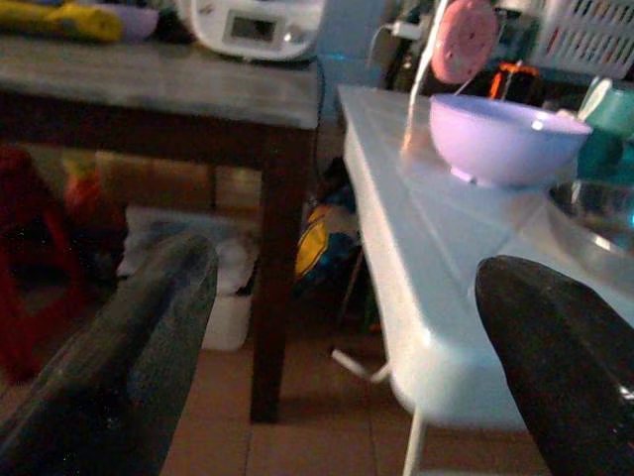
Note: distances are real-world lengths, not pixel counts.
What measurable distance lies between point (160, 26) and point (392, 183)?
0.876 meters

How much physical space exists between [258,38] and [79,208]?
69.0 centimetres

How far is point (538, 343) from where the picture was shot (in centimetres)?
7.4

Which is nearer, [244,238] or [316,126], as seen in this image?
[316,126]

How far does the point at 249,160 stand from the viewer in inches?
22.77

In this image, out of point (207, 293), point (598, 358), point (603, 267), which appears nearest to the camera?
point (598, 358)

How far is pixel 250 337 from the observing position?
1104 millimetres

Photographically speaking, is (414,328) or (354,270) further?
(354,270)

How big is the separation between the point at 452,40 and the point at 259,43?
1.245ft

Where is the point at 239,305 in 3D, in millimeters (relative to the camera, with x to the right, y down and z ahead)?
(-191, 164, 964)

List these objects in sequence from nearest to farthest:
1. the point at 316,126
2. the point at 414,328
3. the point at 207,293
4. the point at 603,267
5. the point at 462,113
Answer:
the point at 207,293 → the point at 414,328 → the point at 603,267 → the point at 462,113 → the point at 316,126

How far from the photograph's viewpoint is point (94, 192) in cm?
110.1

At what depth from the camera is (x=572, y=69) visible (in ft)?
2.663

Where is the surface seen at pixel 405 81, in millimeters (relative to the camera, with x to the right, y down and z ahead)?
(197, -353, 914)

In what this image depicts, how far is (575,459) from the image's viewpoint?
0.064m

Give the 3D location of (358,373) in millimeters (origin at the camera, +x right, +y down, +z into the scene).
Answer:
(99, 346, 1021)

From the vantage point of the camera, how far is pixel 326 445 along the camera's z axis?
87.6 centimetres

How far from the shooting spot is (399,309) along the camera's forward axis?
211 millimetres

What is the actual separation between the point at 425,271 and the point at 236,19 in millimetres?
786

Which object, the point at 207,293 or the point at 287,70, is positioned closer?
the point at 207,293

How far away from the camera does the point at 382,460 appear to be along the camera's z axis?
0.864 m

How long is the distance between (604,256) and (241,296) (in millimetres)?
808
